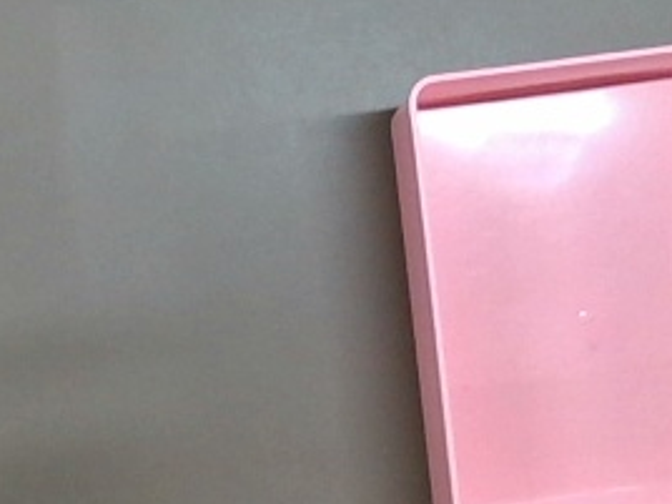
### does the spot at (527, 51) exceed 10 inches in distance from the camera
yep

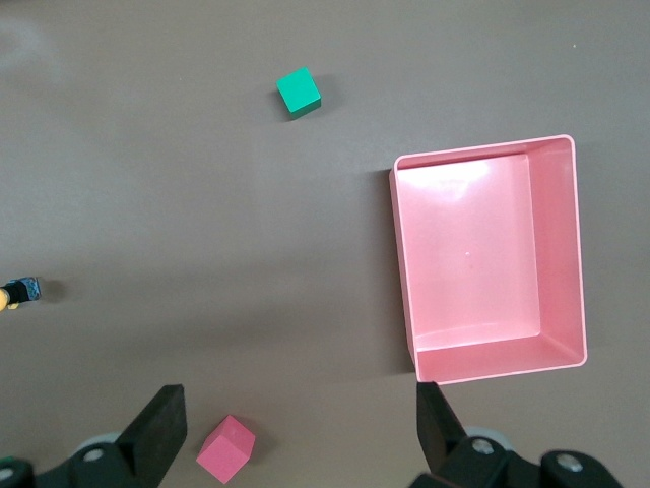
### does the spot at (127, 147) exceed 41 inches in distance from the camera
nope

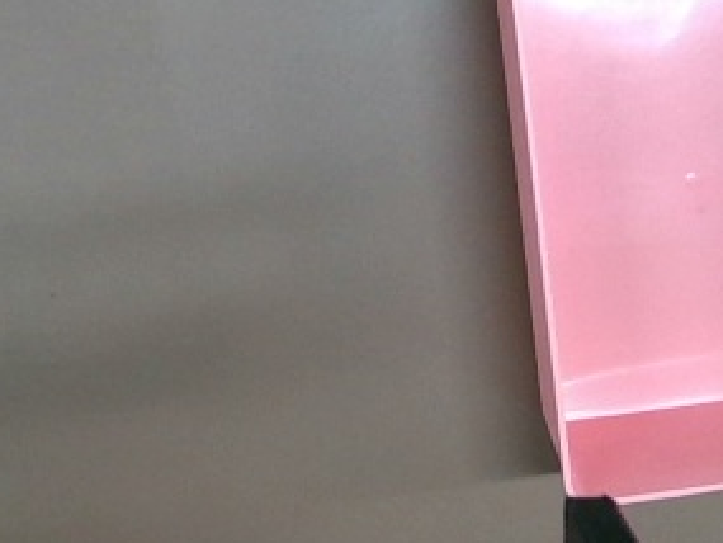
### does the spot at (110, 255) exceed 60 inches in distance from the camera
nope

